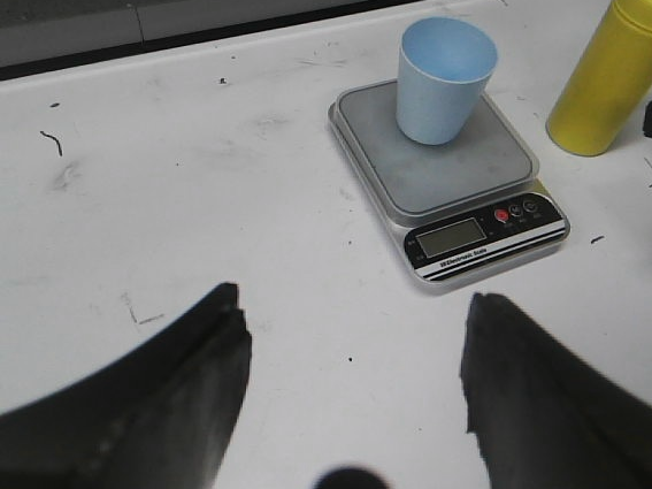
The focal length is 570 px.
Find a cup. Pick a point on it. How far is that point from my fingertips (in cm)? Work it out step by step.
Where the fingertips would meet: at (366, 361), depth ≈ 11.6 cm
Cup: at (449, 59), depth ≈ 45.8 cm
Forward = object depth - fingertip depth = 45.8 - 11.6 = 34.2 cm
Right of the fingertips ≈ 6.5 cm
Down from the fingertips ≈ -14.6 cm
Distance = √(forward² + right² + down²) = √(34.2² + 6.5² + (-14.6)²) = 37.7 cm
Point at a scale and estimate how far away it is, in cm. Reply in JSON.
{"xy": [463, 205], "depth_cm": 45.6}
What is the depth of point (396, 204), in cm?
44.1
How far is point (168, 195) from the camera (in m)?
0.464
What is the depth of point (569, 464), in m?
0.069
